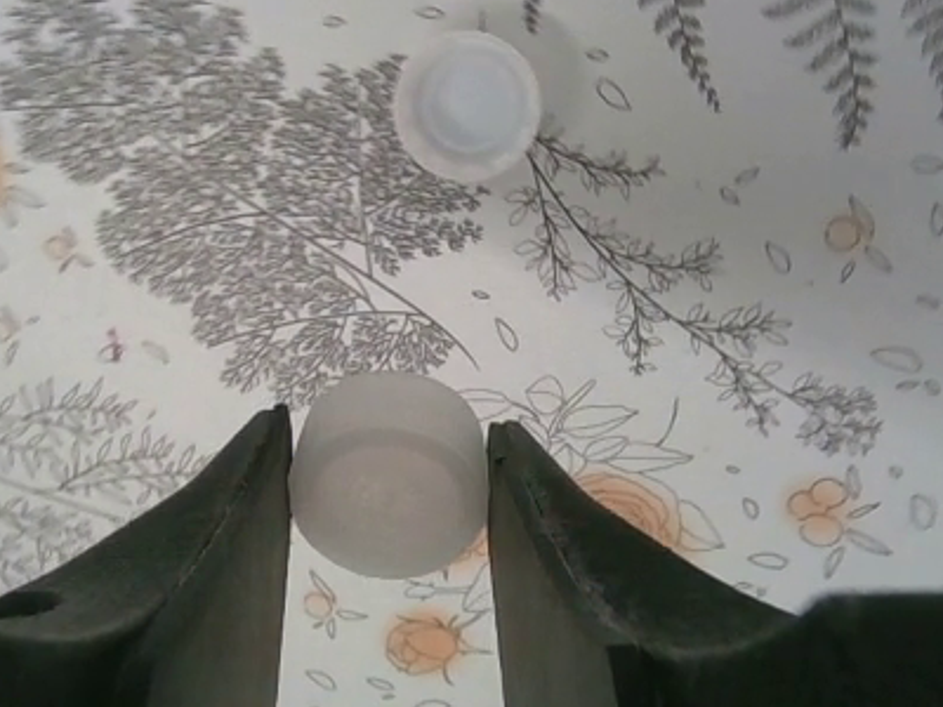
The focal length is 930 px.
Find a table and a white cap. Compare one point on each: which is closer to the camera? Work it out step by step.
Table: at (871, 463), depth ~ 21.5 cm
White cap: at (387, 491), depth ~ 14.0 cm
Comparison: 14.0 < 21.5
Closer: white cap
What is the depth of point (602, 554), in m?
0.089
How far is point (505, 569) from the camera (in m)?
0.121
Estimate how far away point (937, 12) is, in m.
0.188
